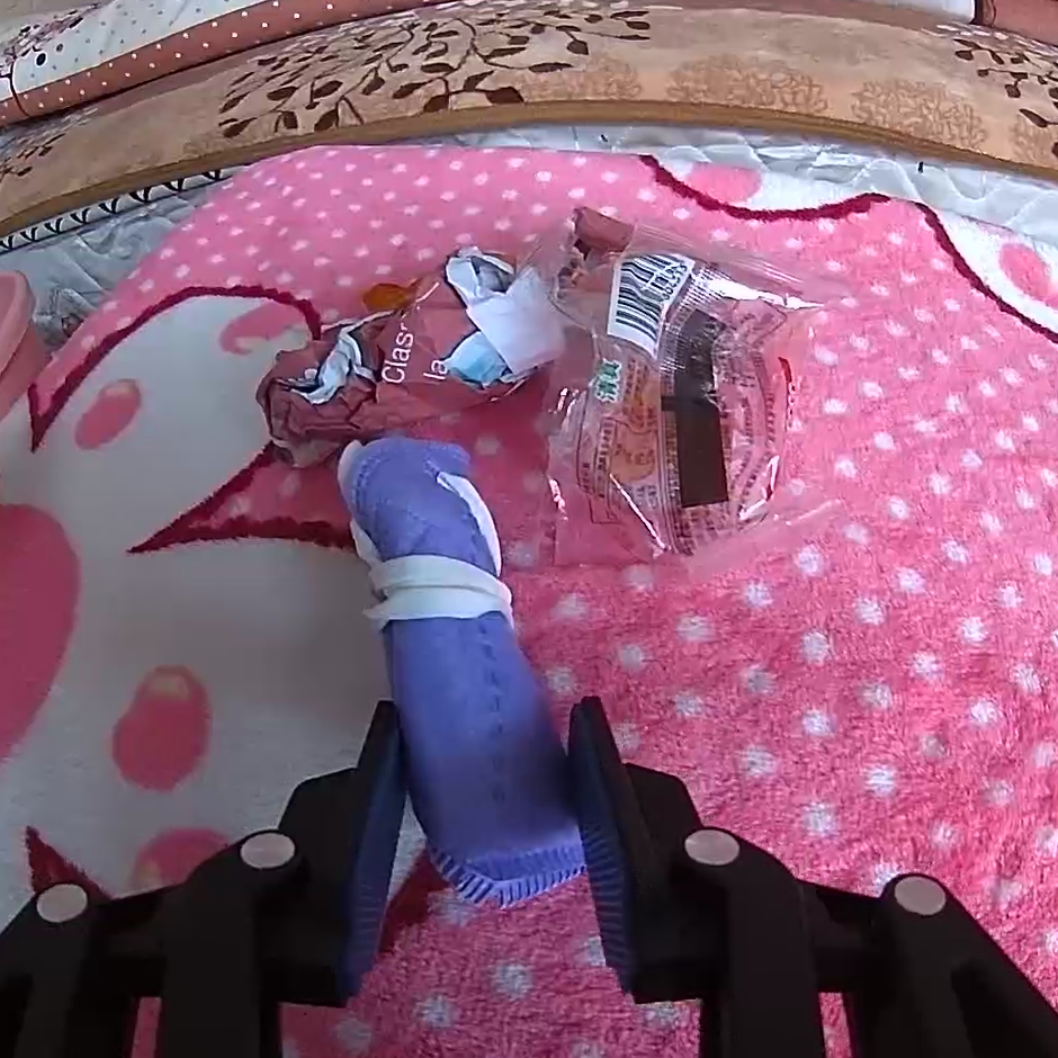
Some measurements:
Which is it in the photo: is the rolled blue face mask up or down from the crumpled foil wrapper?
down
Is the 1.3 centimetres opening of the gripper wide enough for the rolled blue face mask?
No.
